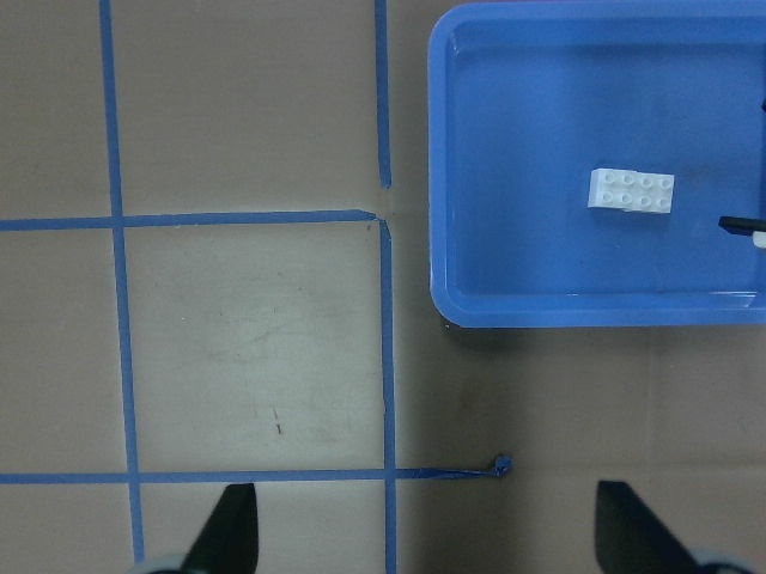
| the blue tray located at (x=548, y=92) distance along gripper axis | 0.346 m |
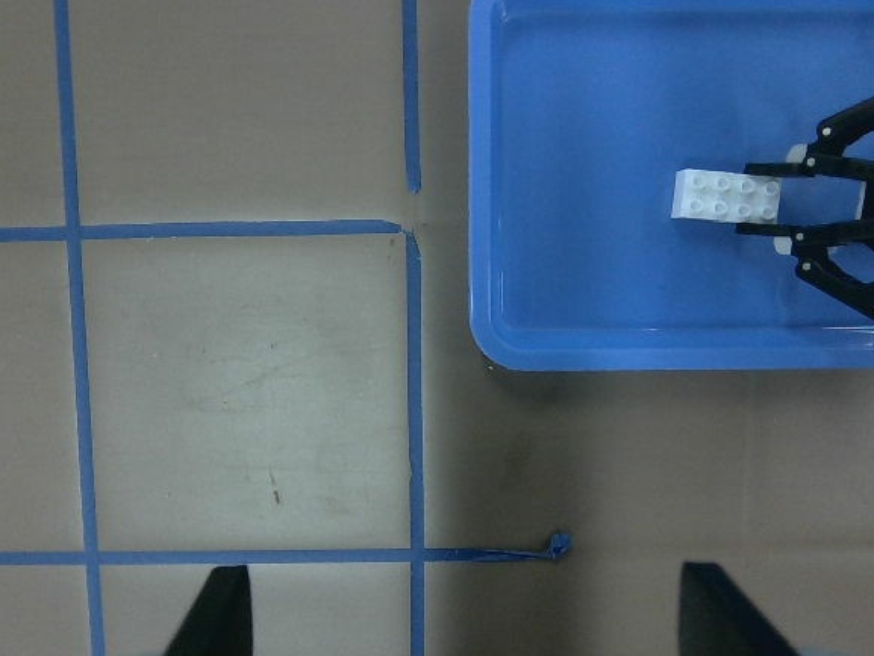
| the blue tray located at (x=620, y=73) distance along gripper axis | 0.344 m |
